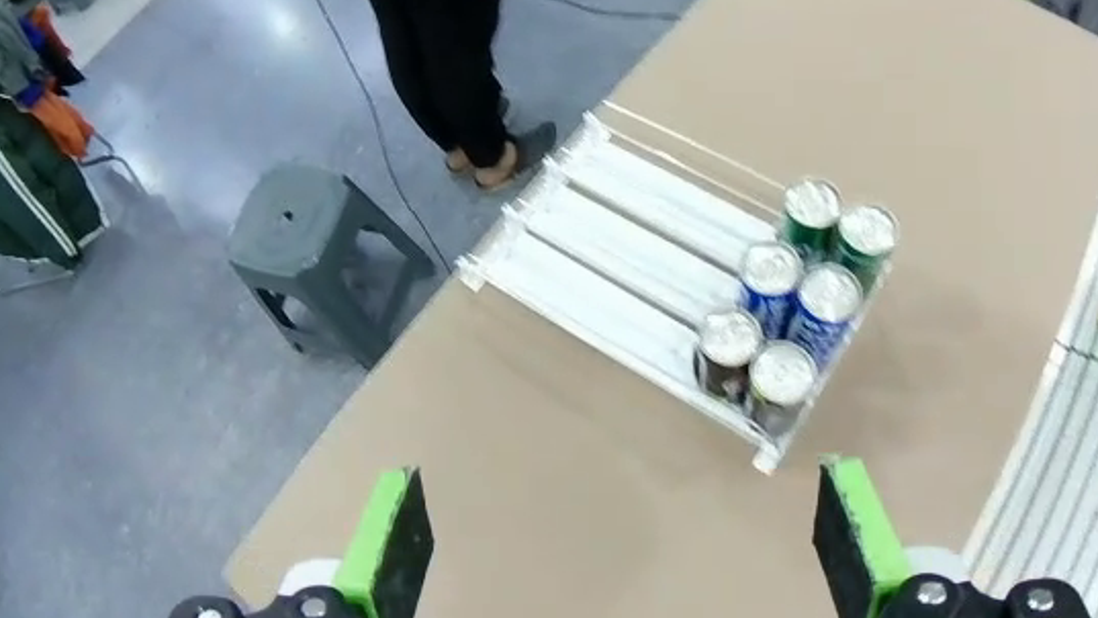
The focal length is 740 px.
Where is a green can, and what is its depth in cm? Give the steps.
Pixel: (814, 203)
Edges: (784, 215), (837, 224)
Span in the image = sqrt((837 - 784)^2 + (224 - 215)^2) = 54 px
Real span ≈ 4.6 cm
Depth = focal length * real span / span in the image = 740 * 4.6 / 54 = 63.0 cm
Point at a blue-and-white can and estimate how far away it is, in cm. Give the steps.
Pixel: (829, 293)
Edges: (797, 300), (848, 326)
Span in the image = sqrt((848 - 797)^2 + (326 - 300)^2) = 57 px
Real span ≈ 4.7 cm
Depth = focal length * real span / span in the image = 740 * 4.7 / 57 = 61.0 cm
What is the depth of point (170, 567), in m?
1.469
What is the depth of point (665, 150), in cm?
83.9
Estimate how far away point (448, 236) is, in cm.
189.7
